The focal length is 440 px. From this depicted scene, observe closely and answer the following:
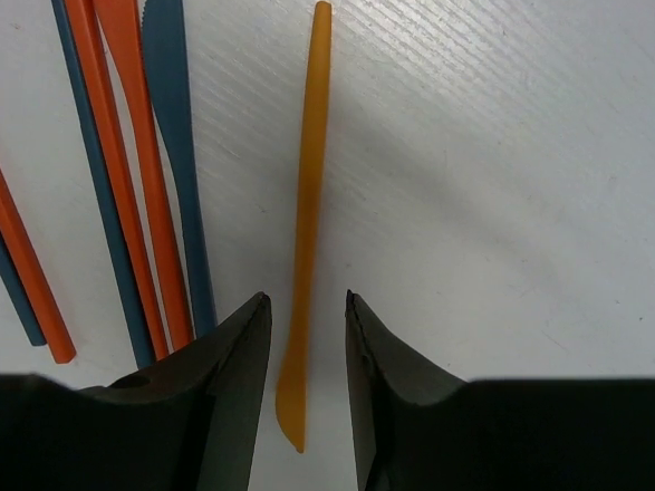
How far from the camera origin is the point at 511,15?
13.8cm

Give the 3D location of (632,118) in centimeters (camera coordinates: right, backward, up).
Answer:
(10.4, -14.9, 4.3)

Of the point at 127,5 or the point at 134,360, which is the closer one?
the point at 127,5

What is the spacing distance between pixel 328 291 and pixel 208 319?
51 mm

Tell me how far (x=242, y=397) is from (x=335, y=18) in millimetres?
116

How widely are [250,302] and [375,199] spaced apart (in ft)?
0.196

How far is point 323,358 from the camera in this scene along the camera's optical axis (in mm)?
187

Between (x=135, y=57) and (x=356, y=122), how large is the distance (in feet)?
0.249

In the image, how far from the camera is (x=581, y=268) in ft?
0.556

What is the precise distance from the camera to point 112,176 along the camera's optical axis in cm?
15.6

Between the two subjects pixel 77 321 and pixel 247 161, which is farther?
pixel 77 321

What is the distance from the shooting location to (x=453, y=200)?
160 mm

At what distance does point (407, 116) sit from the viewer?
5.88 inches

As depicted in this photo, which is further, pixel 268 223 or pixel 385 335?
pixel 268 223

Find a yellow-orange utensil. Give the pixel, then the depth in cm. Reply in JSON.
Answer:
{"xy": [309, 171], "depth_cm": 15.6}

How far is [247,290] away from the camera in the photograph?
17.6cm

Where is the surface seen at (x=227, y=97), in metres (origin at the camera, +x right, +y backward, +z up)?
(-0.034, -0.148, 0.050)

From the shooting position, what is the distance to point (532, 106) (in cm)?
14.8
